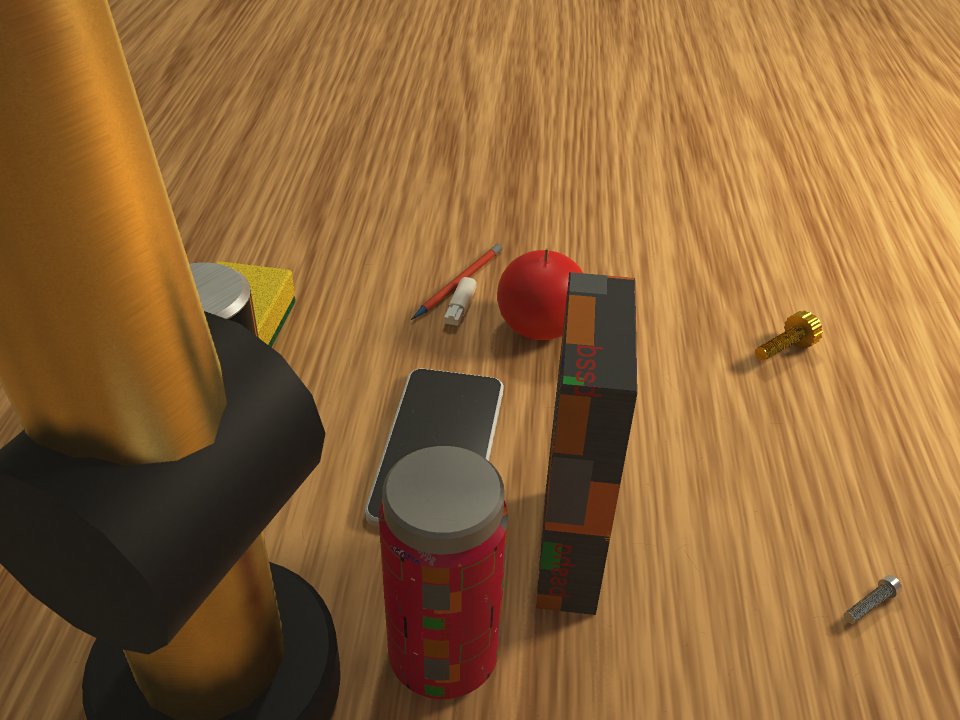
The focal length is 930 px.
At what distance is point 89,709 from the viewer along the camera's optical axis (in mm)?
460

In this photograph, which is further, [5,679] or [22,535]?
[5,679]

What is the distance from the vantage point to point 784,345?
2.347 feet

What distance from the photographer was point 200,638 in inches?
16.23

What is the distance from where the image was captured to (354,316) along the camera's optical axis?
754 millimetres

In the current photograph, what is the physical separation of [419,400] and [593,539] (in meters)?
0.210

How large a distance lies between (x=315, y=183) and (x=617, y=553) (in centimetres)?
50.6

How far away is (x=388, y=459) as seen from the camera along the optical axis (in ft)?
2.052

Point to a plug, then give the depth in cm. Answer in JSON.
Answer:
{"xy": [460, 301], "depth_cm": 75.2}

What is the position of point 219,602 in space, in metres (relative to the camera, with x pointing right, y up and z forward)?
(-0.113, -0.105, 0.403)

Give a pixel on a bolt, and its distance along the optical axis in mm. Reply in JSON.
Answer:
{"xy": [874, 598], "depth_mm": 549}

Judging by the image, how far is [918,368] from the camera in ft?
2.374

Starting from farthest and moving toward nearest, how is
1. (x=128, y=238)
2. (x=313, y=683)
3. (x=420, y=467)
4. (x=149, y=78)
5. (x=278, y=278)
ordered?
1. (x=149, y=78)
2. (x=278, y=278)
3. (x=313, y=683)
4. (x=420, y=467)
5. (x=128, y=238)

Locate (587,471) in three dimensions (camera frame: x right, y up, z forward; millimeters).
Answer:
(54, -56, 467)

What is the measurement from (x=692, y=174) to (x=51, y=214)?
2.504ft

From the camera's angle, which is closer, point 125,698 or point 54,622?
point 125,698

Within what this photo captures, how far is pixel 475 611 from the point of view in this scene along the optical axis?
0.453m

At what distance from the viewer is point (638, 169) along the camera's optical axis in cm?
94.8

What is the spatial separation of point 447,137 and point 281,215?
8.67 inches
